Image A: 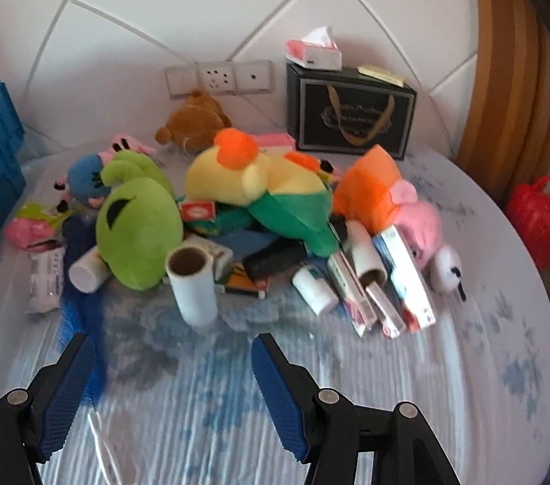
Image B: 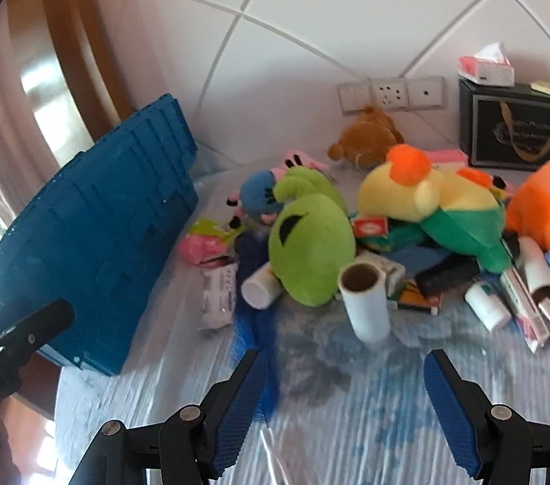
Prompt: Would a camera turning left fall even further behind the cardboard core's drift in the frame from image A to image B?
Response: yes

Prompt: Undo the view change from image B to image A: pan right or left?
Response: left

